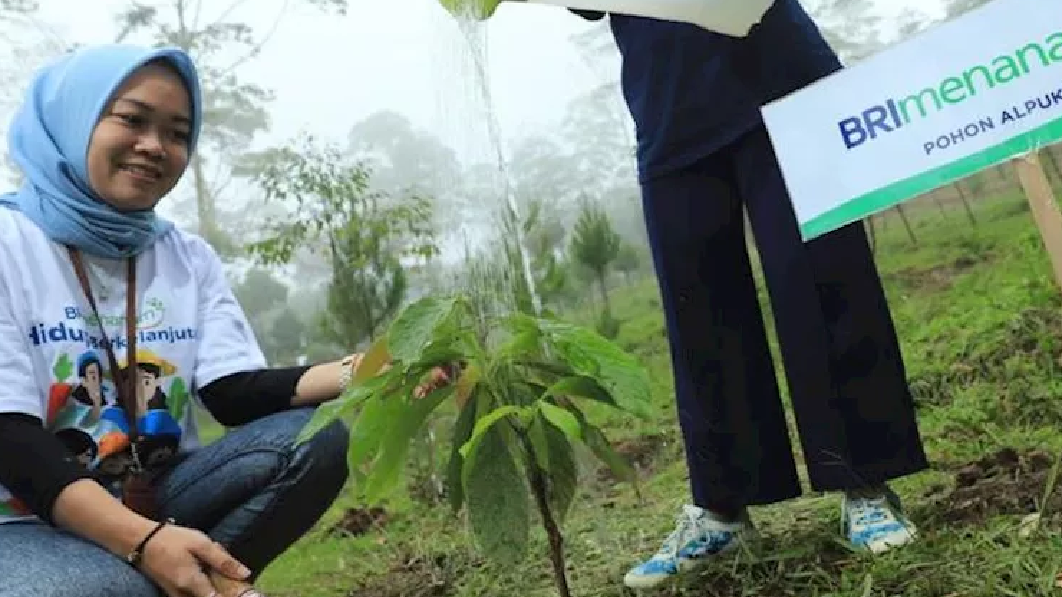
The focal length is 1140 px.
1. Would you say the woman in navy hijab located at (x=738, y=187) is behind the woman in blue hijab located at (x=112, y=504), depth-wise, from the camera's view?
Yes.
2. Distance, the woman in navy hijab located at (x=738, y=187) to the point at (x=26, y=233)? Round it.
1.1 metres.
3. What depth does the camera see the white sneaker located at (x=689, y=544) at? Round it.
1.8 metres.
